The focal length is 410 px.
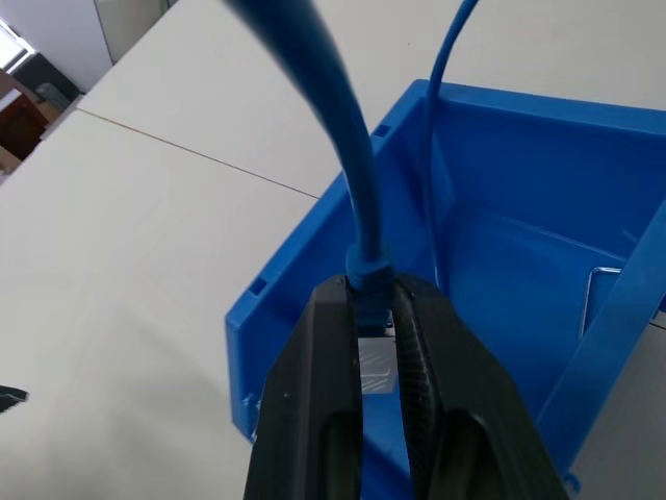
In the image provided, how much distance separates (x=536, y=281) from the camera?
0.207 m

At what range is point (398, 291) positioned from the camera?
0.085 m

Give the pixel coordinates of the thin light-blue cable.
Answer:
(348, 171)

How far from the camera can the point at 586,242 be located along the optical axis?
203 mm

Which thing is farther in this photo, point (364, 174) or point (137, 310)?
point (137, 310)

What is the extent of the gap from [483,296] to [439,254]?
0.105 ft

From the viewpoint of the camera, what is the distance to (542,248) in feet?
0.698

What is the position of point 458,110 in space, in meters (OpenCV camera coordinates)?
(0.057, -0.061, 0.179)

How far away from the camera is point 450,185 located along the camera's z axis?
0.227 meters

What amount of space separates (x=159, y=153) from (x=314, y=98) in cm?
43.8

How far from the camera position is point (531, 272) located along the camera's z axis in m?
0.209

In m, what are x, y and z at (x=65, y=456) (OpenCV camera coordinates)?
(-0.187, 0.147, 0.288)

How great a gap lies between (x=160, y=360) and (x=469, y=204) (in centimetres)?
23.7

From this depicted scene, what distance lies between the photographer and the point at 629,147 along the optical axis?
0.481 feet

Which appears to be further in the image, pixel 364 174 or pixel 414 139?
pixel 414 139

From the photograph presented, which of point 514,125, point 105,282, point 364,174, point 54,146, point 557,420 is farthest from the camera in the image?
point 54,146

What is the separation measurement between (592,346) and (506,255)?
4.10 inches

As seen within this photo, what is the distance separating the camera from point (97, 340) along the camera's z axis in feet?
1.109
